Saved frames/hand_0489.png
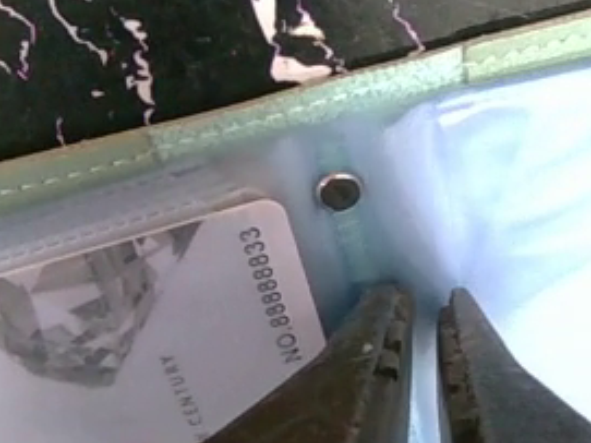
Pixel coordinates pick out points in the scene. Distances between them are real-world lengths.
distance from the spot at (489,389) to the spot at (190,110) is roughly 6 cm
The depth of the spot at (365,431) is 9 cm.
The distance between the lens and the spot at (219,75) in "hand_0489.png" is 13 cm.
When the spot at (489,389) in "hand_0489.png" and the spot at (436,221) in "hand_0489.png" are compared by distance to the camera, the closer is the spot at (489,389) in "hand_0489.png".
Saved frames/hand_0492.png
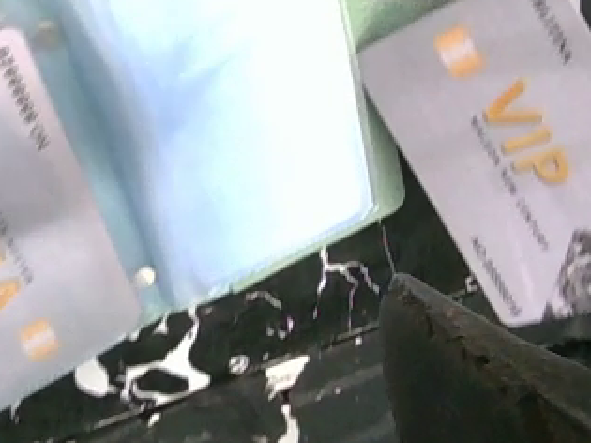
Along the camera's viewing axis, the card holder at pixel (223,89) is 19 cm out.
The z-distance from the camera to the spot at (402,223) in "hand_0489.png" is 14 cm.
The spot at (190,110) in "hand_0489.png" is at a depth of 13 cm.
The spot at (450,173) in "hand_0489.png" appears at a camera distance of 14 cm.
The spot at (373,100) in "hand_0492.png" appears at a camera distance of 22 cm.
